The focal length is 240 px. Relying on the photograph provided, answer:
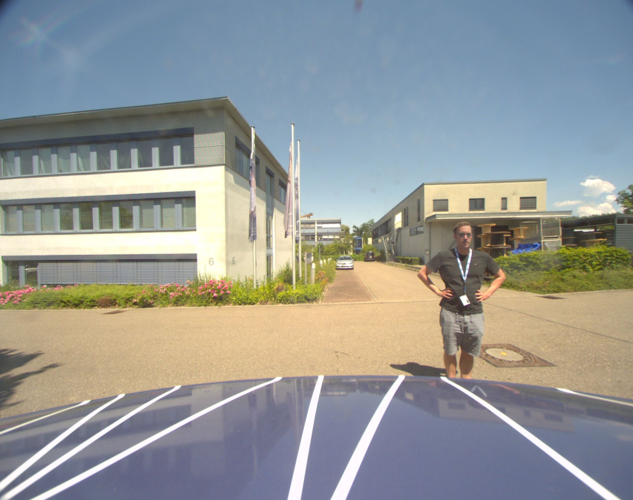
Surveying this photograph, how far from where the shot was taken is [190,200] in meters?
12.5

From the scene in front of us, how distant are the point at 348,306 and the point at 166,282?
400 inches

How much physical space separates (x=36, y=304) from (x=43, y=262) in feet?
22.4

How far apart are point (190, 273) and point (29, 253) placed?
995 centimetres

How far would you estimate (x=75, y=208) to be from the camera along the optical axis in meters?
13.6

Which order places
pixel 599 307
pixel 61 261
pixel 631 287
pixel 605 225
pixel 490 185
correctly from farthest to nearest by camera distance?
1. pixel 490 185
2. pixel 605 225
3. pixel 61 261
4. pixel 631 287
5. pixel 599 307

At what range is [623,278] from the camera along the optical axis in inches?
344

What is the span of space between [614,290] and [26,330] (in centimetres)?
1824

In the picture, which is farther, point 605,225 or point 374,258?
point 374,258

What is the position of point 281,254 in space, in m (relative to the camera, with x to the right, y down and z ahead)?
(-3.03, 0.42, 21.32)

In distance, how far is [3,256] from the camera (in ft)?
46.7

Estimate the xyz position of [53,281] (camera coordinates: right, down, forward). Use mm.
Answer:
(-14891, 1775, 13833)

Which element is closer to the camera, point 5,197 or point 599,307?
point 599,307

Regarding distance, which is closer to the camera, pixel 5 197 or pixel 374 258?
pixel 5 197

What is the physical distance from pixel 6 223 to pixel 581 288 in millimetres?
28216

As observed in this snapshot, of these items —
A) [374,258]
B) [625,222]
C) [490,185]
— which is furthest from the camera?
[374,258]

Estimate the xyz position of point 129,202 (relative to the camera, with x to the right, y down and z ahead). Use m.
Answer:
(-10.00, -2.51, 13.08)

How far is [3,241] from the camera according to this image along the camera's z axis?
14226 mm

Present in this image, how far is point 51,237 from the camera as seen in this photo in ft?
45.0

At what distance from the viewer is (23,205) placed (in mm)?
14015

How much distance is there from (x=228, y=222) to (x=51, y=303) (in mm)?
7204

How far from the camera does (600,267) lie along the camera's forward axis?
970cm

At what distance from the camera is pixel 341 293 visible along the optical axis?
10235mm
